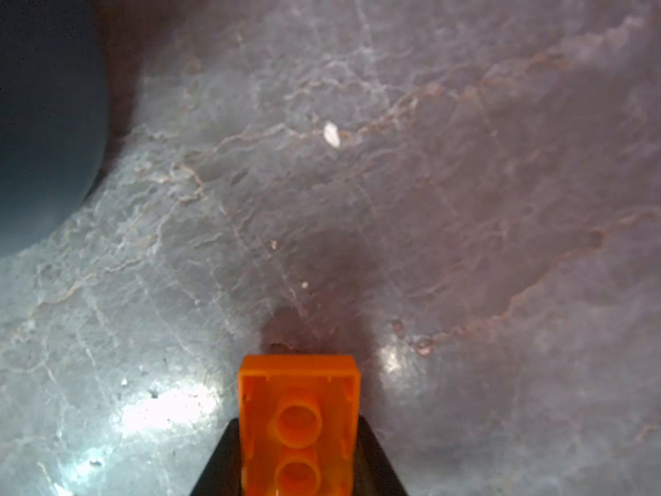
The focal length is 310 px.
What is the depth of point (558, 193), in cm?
8.5
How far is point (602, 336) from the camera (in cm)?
9.1
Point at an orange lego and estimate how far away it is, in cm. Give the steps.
Position in the image: (291, 400)
Endpoints: (241, 449), (354, 449)
Span in the image = 354 - 241 = 113 px
Real span ≈ 3.0 cm
Distance from the camera = focal length × real span / span in the image = 310 × 3.0 / 113 = 8.2 cm
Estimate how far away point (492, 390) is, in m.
0.09
